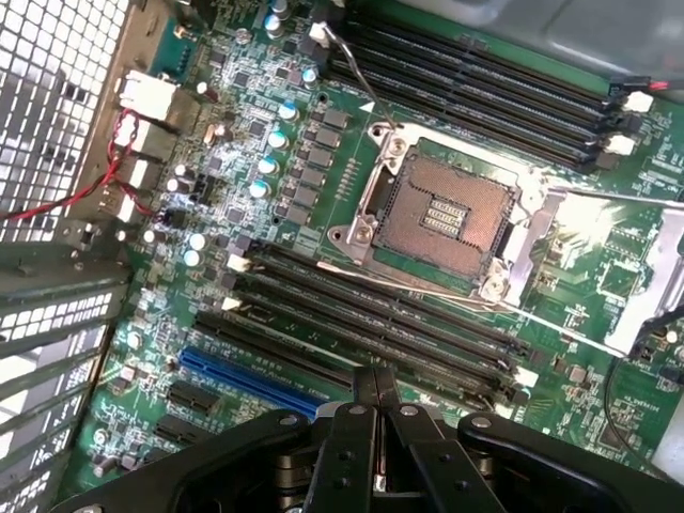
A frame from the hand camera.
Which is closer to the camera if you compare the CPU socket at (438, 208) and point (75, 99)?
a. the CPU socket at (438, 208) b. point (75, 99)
b
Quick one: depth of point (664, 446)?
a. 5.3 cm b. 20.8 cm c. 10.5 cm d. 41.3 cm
b
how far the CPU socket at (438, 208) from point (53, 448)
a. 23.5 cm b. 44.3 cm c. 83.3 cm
a
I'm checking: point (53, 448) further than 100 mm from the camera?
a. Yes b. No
a
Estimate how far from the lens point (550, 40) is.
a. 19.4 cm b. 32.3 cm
a
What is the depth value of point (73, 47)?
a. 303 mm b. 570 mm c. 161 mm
c
